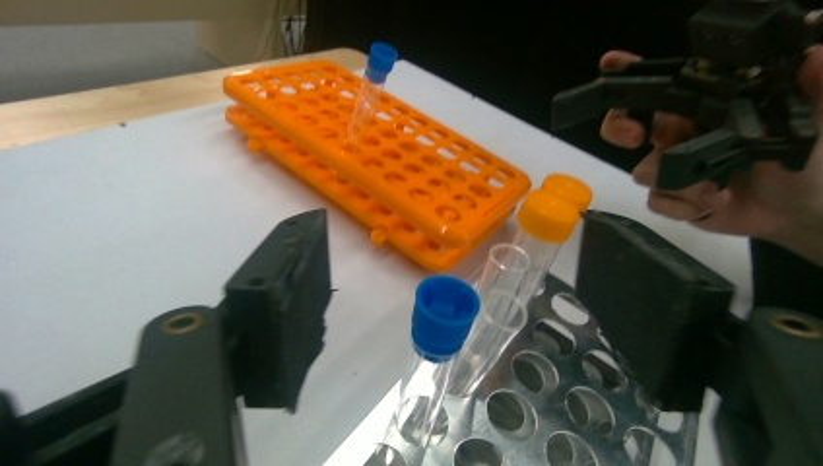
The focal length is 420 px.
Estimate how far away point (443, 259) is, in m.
0.280
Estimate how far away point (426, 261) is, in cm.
28.1
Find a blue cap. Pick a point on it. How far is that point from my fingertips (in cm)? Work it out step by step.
Where the fingertips would meet: at (447, 261), depth ~ 11.4 cm
Blue cap: at (447, 299), depth ~ 11.1 cm
Ahead = object depth - fingertip depth = 11.1 - 11.4 = -0.3 cm
Right of the fingertips ~ 0.0 cm
Down from the fingertips ~ 1.0 cm
Distance = sqrt(ahead**2 + right**2 + down**2) = sqrt((-0.3)**2 + 0.0**2 + 1.0**2) = 1.0 cm
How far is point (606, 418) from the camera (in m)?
0.158
